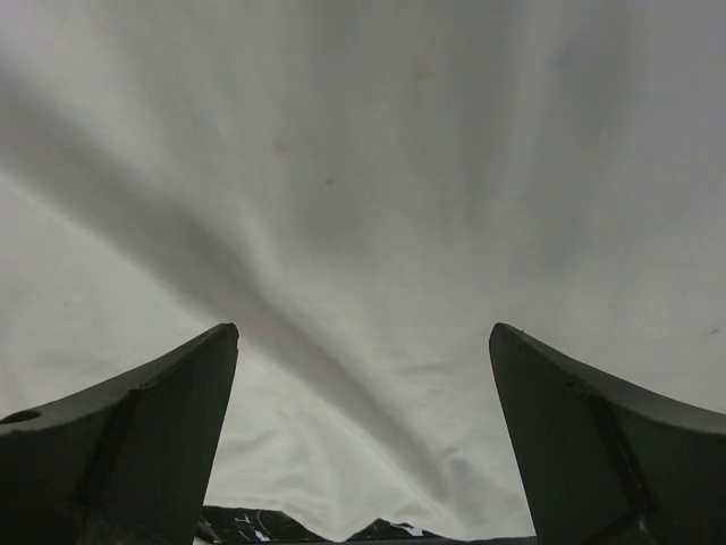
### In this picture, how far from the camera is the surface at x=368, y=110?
~143 mm

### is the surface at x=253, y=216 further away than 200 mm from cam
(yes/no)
no

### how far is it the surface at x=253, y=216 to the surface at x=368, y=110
~58 mm

